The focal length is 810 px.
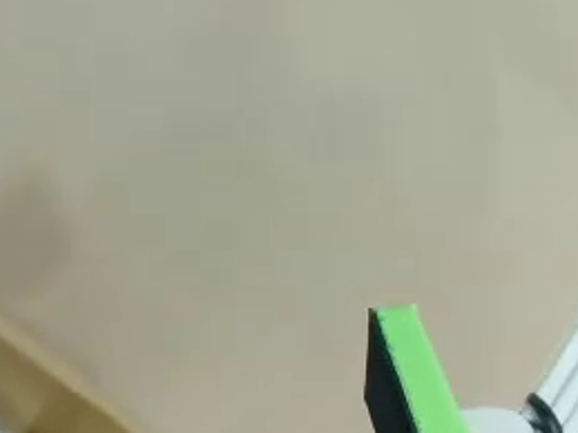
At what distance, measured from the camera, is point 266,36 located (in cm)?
41.5

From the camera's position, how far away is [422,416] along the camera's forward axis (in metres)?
0.12

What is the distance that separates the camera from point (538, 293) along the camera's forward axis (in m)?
0.52

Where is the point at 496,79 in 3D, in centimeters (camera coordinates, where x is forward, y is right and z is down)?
(48.7, 12.9, -8.1)

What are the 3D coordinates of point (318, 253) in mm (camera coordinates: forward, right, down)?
(440, 16, 20)

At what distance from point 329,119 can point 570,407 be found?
1.480 ft

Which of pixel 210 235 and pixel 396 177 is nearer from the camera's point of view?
pixel 210 235

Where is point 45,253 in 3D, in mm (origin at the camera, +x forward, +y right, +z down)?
(375, -115, 19)

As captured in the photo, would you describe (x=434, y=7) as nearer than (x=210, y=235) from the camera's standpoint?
No

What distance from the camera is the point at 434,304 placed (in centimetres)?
47.9

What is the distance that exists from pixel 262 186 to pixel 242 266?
43 millimetres

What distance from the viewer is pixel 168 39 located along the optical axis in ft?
1.28

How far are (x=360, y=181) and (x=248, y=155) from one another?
0.07 metres

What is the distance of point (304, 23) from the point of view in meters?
0.42

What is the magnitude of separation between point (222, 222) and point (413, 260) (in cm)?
12.3

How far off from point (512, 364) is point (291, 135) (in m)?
0.22

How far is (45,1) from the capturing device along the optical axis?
0.36 metres

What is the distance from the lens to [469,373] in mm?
496

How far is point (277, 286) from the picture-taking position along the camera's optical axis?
1.414 ft

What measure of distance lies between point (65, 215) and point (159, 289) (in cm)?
6.1
